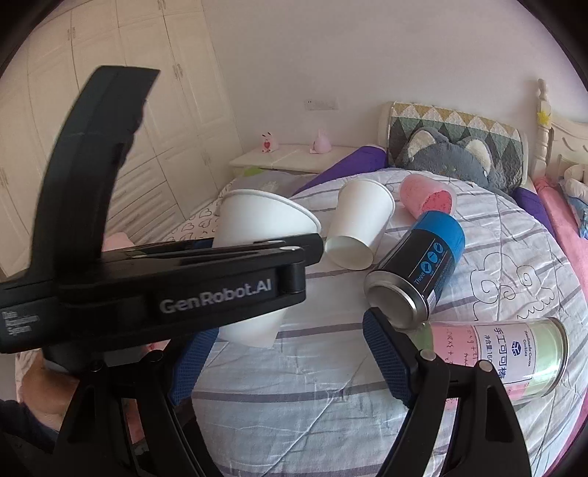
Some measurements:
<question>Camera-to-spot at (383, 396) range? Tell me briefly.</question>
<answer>The camera is 0.133 metres from the spot at (383, 396).</answer>
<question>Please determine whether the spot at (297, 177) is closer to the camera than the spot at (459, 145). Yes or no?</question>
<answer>no</answer>
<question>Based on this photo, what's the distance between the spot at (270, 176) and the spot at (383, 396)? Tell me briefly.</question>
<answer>approx 1.162 metres</answer>
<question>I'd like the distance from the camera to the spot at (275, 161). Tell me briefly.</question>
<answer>Around 1.310 metres.</answer>
